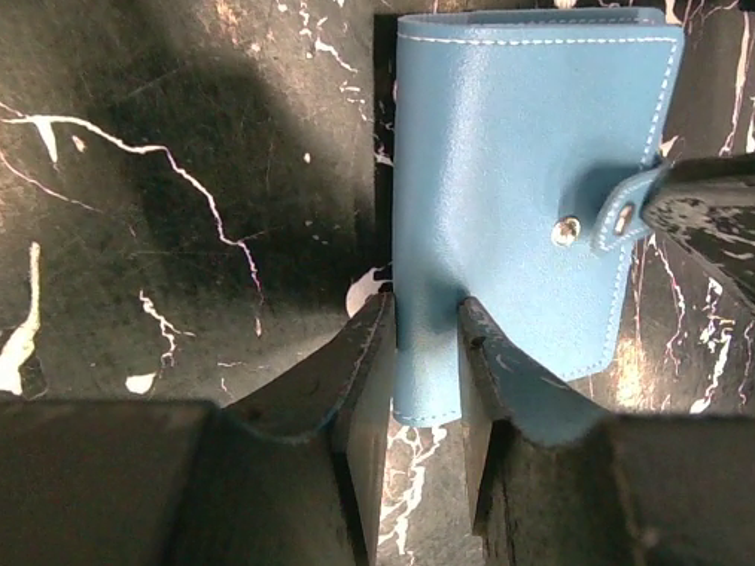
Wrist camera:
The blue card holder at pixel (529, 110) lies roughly 5.6 centimeters from the fingertips.
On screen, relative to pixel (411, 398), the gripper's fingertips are higher.
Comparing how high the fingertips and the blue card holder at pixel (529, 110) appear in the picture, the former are lower.
